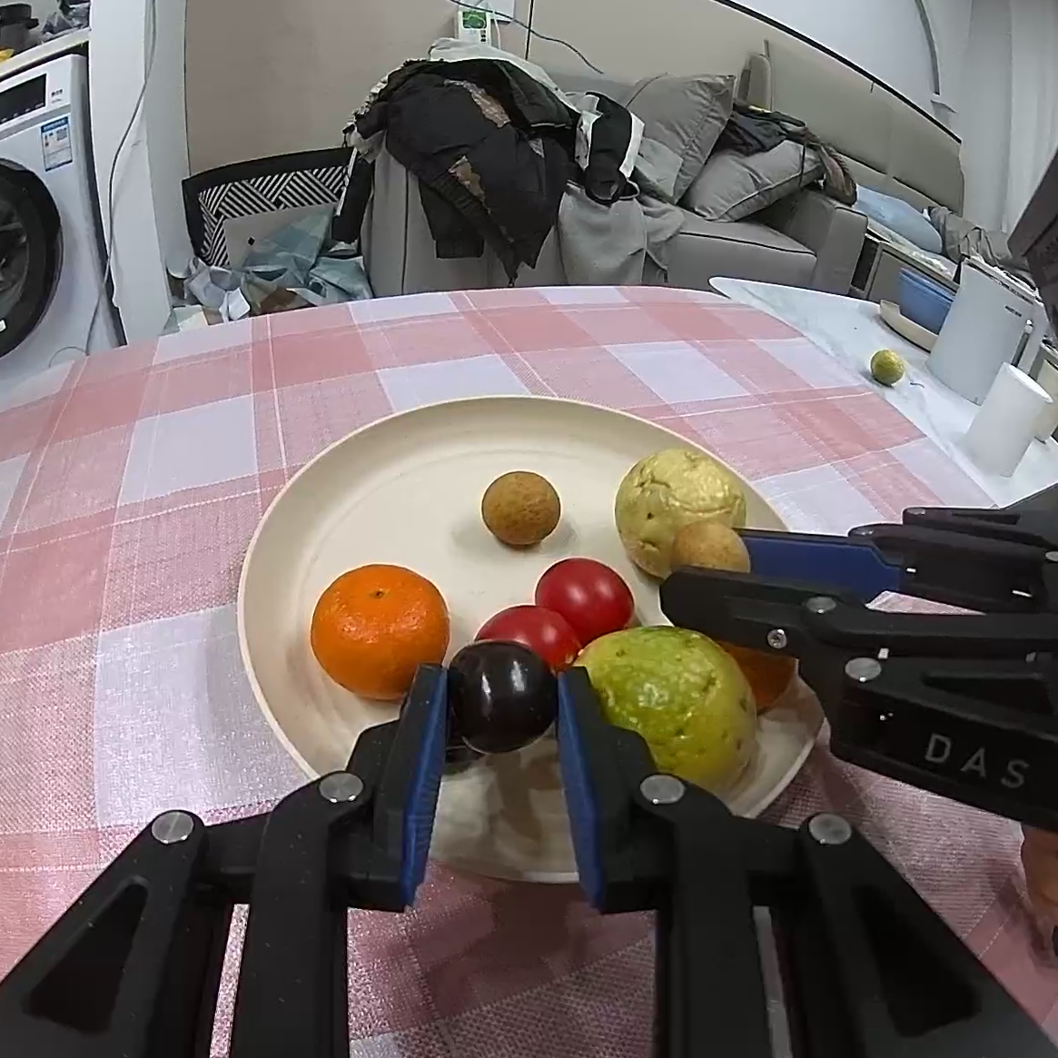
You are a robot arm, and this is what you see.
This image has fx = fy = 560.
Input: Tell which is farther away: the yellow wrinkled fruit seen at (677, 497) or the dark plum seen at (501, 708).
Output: The yellow wrinkled fruit.
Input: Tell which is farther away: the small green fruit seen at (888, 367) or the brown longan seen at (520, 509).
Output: The small green fruit.
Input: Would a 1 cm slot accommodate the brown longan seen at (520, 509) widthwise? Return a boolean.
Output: False
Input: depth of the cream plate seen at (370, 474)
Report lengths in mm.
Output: 218 mm.
